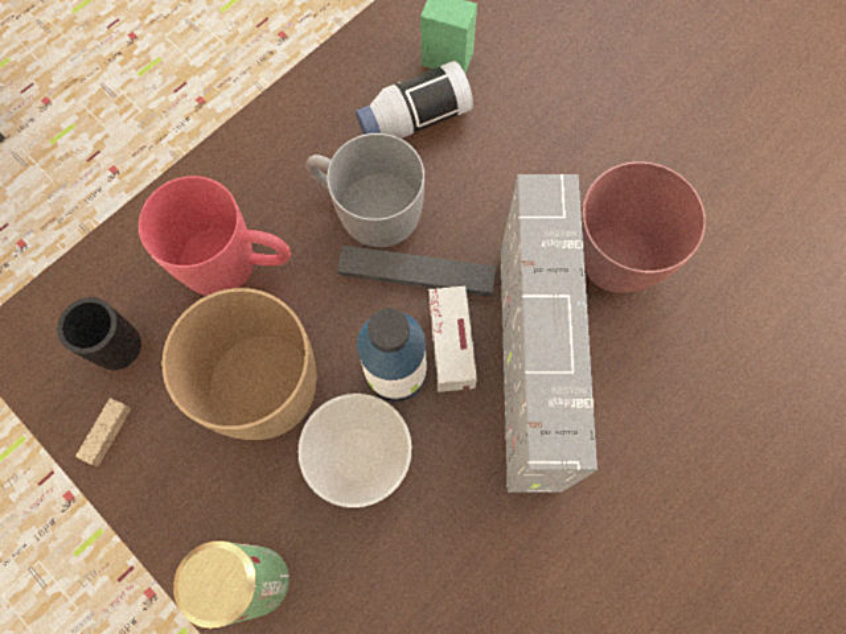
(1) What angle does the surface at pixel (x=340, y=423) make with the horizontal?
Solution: 48°
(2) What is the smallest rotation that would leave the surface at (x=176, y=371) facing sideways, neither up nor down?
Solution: 2°
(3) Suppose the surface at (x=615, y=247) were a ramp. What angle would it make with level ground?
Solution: 0°
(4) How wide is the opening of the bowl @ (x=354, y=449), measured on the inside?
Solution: 8.6 cm
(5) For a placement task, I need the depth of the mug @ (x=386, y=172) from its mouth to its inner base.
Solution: 6.3 cm
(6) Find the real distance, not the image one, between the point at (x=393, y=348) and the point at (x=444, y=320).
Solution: 11.5 cm
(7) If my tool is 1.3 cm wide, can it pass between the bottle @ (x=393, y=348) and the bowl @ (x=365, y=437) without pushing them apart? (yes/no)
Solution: no
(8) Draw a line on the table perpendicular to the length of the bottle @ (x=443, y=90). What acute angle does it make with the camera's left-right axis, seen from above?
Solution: 67°
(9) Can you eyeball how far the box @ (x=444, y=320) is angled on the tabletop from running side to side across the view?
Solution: 85°
